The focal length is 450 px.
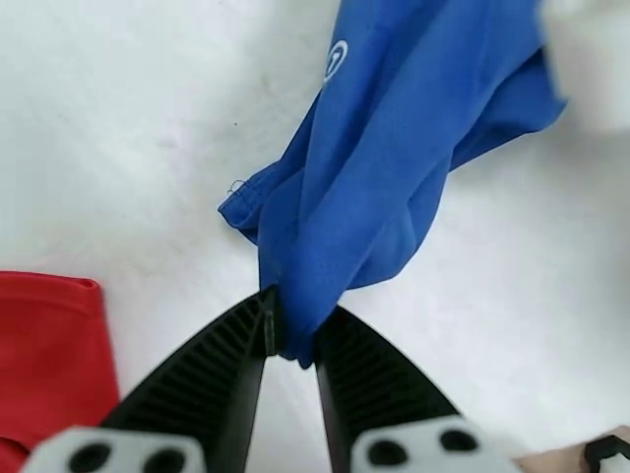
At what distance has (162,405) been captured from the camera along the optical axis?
8.6 centimetres

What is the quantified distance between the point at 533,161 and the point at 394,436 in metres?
0.14

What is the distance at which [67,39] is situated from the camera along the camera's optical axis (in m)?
0.19

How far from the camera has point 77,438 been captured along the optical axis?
0.244ft

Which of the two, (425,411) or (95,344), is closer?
(425,411)

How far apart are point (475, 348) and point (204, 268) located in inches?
5.09

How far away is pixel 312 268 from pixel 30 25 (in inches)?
6.64

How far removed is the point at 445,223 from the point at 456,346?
58 millimetres

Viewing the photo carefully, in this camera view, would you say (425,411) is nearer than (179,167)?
Yes

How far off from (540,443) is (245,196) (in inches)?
7.08

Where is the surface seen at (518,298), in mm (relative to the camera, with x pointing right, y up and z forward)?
(92, -29, 194)

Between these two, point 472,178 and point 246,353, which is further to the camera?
point 472,178

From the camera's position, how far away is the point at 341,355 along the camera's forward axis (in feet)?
0.34

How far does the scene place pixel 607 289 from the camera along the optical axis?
0.19 meters

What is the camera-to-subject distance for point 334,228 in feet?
0.38

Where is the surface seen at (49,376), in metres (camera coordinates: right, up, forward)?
(-0.130, -0.074, 0.229)

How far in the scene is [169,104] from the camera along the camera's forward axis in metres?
0.19

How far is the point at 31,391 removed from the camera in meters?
0.23

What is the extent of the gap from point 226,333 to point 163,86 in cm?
12.3

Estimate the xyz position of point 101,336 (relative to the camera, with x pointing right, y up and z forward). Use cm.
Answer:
(-9.9, -5.2, 22.1)

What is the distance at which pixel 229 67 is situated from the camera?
7.19 inches
